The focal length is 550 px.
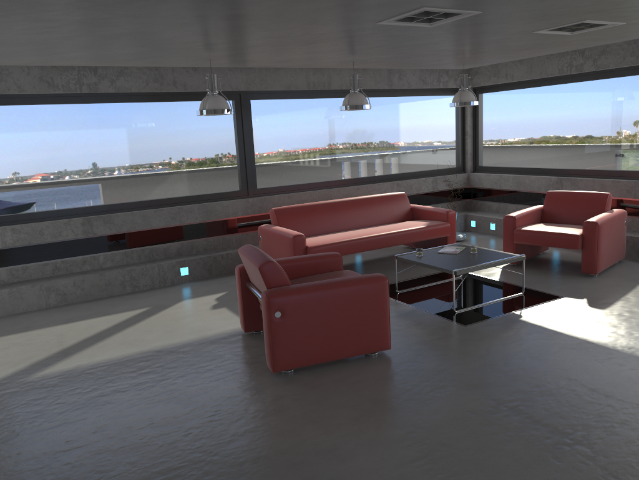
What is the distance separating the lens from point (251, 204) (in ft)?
26.1

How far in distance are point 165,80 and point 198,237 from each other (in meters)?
2.10

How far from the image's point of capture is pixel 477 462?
3.05 metres

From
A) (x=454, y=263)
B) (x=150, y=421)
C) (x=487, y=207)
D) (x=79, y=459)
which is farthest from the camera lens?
(x=487, y=207)

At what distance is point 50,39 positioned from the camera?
421cm

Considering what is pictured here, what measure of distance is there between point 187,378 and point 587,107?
6.83m

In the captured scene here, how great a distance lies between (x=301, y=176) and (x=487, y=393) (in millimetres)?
5252

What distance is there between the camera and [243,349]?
4881 millimetres

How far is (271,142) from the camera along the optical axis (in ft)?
26.7

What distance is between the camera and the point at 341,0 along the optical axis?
3511 mm

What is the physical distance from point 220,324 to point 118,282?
2009 mm

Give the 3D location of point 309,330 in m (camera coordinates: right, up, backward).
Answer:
(-0.07, -0.70, -4.28)

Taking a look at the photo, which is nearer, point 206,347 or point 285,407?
point 285,407

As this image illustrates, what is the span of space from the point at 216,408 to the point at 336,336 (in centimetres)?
108

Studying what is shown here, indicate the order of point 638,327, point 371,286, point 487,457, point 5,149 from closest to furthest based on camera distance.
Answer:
point 487,457 < point 371,286 < point 638,327 < point 5,149

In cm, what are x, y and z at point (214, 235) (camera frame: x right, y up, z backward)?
(-147, 7, -773)

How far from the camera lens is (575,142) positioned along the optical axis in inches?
325

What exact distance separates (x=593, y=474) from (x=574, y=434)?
0.39 metres

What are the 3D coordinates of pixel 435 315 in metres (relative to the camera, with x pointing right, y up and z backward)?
(1.15, -0.75, -5.45)

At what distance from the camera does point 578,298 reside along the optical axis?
5732mm

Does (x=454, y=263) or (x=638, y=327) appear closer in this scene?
(x=638, y=327)

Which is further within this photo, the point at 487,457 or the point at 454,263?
the point at 454,263

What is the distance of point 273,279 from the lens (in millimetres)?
4314
